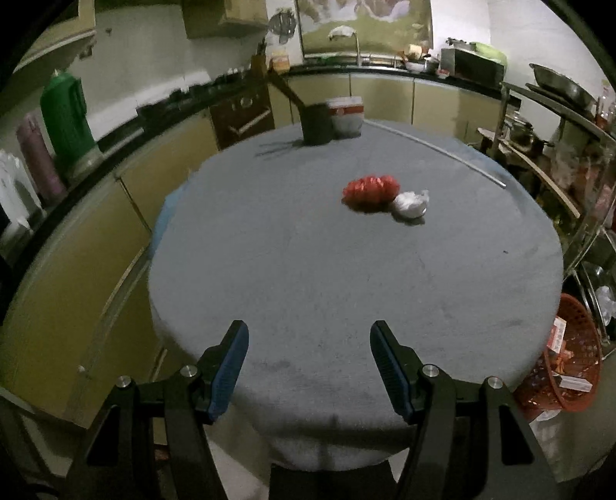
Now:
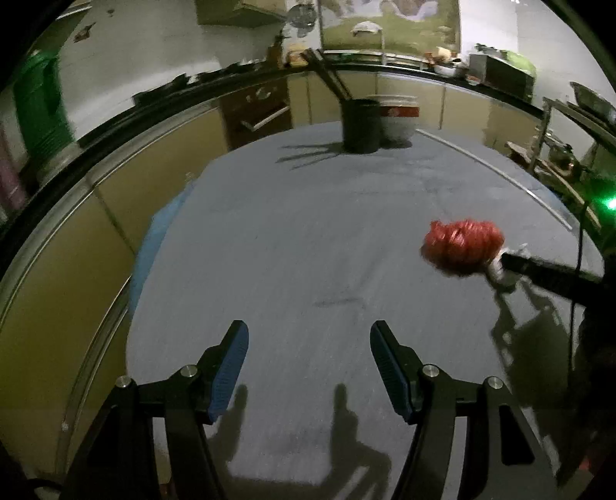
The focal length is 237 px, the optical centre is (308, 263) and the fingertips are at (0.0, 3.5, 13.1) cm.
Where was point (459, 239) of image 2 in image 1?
[360, 187]
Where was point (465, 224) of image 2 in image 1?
[367, 178]
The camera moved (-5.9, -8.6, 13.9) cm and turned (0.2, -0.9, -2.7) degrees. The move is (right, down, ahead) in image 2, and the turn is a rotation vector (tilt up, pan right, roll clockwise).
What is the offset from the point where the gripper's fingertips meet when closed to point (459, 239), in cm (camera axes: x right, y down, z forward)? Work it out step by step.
Same point in image 1: (360, 187)
Lens distortion: too large to triangulate
Estimated depth ≈ 20.0 cm
Right of the camera ≈ 15.0 cm
Down from the camera ≈ -2.3 cm
Offset = (right, down, depth) - fingertips = (15.0, -2.3, 20.0) - (0.0, 3.5, 13.1) = (15.0, -5.8, 6.9) cm
Would closing now pinch that exact spot? no
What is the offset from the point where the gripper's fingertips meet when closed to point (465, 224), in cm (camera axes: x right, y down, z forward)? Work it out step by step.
Same point in image 1: (367, 178)
Lens distortion: too large to triangulate
Estimated depth ≈ 20.1 cm
Right of the camera ≈ 16.1 cm
Down from the camera ≈ -4.0 cm
Offset = (right, down, depth) - fingertips = (16.1, -4.0, 20.1) - (0.0, 3.5, 13.1) = (16.1, -7.5, 7.0) cm
Would closing now pinch that exact spot? no
